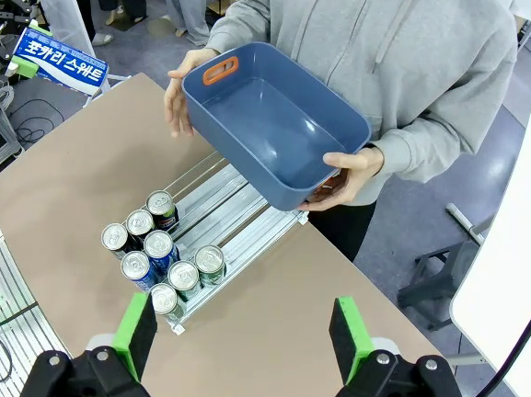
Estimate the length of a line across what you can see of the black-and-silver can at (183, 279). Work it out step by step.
True span ≈ 5.0 cm
Edge pixels: (174, 287), (197, 269)
Apparent span = √((197 − 174)² + (287 − 269)²) = 29 px
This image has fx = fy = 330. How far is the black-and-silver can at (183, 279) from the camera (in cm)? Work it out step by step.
Distance = focal length × true span / apparent span = 330 × 5.0 / 29 = 56.9 cm
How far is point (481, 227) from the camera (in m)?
1.60
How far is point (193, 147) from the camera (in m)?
0.82
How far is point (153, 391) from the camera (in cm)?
58.5
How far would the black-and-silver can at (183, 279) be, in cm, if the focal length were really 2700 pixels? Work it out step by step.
Distance = focal length × true span / apparent span = 2700 × 5.0 / 29 = 465.5 cm
